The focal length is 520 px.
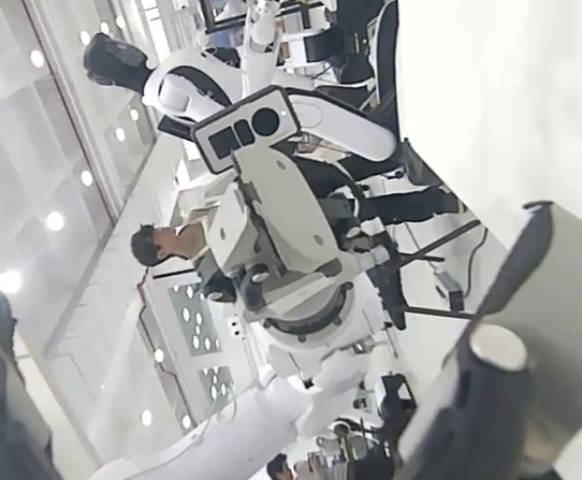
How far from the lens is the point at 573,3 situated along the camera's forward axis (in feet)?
0.860

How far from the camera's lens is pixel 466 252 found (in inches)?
104.01

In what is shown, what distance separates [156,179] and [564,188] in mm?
6631

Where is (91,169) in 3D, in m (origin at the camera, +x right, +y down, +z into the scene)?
(-2.750, -1.010, 6.435)

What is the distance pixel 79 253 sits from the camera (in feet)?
20.519

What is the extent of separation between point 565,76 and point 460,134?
0.165m

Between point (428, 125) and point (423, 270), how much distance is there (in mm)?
2777

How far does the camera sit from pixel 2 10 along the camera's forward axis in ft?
17.730

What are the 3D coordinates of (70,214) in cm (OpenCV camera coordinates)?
(-291.5, -36.3, 614.5)

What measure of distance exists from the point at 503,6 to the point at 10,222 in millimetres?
6083

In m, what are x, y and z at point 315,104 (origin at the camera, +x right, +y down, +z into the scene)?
(0.092, -0.504, 1.776)

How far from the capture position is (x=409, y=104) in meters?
0.579

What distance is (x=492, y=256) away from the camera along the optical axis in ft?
7.802

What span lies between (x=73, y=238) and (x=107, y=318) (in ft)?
3.825

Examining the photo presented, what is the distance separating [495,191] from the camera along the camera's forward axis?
15.90 inches

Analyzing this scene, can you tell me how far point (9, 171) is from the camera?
5.377 meters

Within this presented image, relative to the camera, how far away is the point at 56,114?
603.7 cm

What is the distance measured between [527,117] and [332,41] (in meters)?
2.692
